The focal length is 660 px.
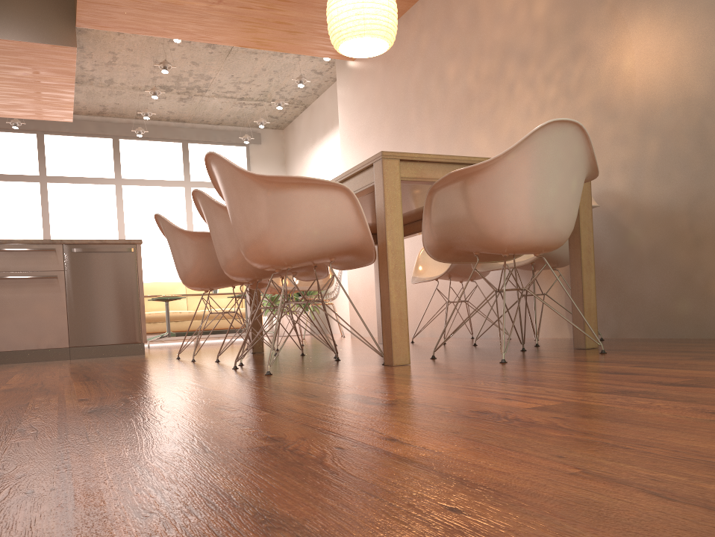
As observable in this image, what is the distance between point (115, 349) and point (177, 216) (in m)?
5.62

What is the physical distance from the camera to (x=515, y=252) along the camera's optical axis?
2.57 metres

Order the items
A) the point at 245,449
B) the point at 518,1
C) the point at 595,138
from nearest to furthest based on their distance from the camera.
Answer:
the point at 245,449 < the point at 595,138 < the point at 518,1

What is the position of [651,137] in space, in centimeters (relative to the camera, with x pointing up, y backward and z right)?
(68, -351, 153)

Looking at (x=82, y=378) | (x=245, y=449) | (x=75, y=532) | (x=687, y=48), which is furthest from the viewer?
(x=687, y=48)

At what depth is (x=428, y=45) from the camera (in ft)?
18.3

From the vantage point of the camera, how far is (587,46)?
3.94m

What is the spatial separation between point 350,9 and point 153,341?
742cm

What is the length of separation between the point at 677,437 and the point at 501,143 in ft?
13.1

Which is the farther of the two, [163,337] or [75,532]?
[163,337]

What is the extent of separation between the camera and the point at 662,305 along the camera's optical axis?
3.43 metres

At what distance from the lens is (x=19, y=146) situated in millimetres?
9585

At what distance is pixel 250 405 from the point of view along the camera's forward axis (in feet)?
4.88

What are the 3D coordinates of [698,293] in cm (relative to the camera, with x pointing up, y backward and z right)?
(-13, -324, 167)

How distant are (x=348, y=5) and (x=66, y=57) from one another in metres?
3.37

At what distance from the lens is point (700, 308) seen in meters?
3.22

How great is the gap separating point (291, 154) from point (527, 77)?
6864mm

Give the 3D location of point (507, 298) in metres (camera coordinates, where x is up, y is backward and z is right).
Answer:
(-0.21, -4.61, 1.05)

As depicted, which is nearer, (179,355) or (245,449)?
(245,449)

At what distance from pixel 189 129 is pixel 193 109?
2.12 ft

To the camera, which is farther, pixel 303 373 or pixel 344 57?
pixel 344 57

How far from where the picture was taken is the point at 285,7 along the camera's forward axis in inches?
225

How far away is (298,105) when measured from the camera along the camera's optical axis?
397 inches
